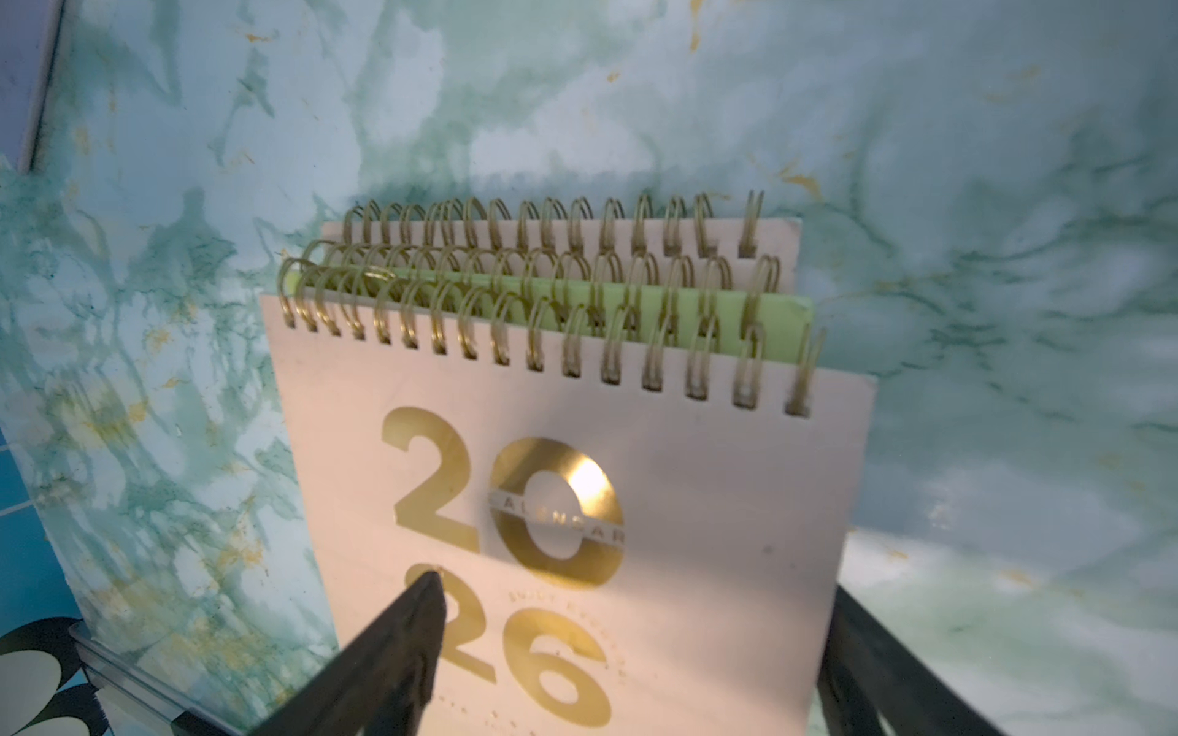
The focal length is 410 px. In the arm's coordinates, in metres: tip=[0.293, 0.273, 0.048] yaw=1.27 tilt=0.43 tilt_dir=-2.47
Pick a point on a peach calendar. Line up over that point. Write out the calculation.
Peach calendar: at (575, 497)
Going straight down, the gripper lands at: (614, 594)
Error right in the picture ≈ -0.008 m
Error up in the picture ≈ 0.023 m
Picture right, in the arm's axes = (cos(yaw), sin(yaw)) = (cos(1.27), sin(1.27)) = (0.296, 0.955)
Picture up, in the arm's axes = (-sin(yaw), cos(yaw)) = (-0.955, 0.296)
Move = error right * picture right + error up * picture up = -0.008 * (0.296, 0.955) + 0.023 * (-0.955, 0.296) = (-0.024, -0.001) m
Goal = tip + move = (0.293, 0.273) + (-0.024, -0.001) = (0.269, 0.272) m
Length of the move = sqrt((-0.024)^2 + (-0.001)^2) = 0.024 m
Lined up to begin with (within 0.02 m)? 0.024 >= 0.02, so no
